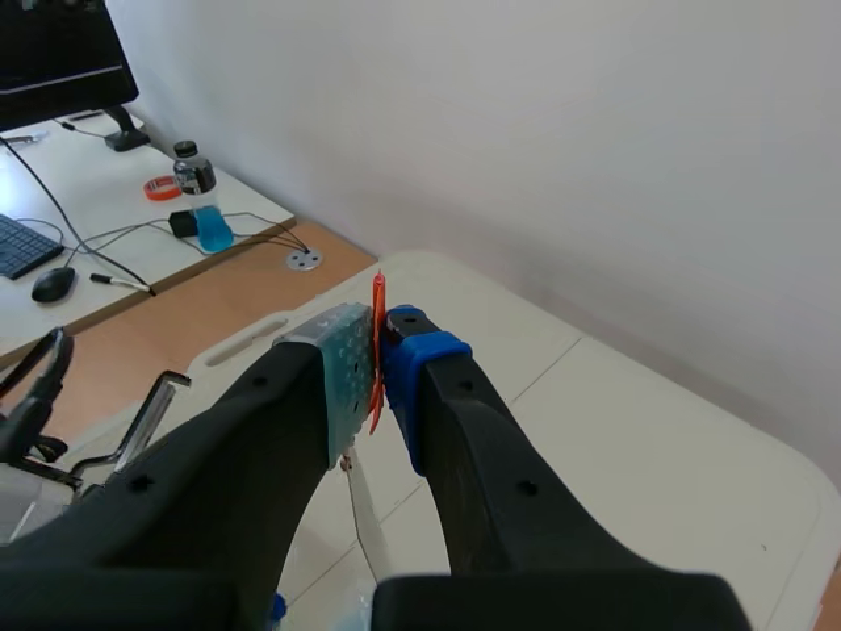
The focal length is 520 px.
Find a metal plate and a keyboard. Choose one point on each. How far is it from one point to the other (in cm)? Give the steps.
Metal plate: pixel (298, 262), depth ~ 106.2 cm
Keyboard: pixel (24, 249), depth ~ 106.8 cm
Gap across the image ~ 58.5 cm
Depth gap = 106.8 - 106.2 = 0.6 cm
Total distance = sqrt(gap across the image**2 + depth gap**2) = sqrt(58.5**2 + 0.6**2) = 58.5 cm
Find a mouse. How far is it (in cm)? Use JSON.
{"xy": [54, 283], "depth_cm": 97.3}
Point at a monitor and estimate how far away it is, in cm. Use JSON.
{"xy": [62, 58], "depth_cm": 114.2}
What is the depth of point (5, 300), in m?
0.964
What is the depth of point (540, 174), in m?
0.690
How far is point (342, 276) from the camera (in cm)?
102.6
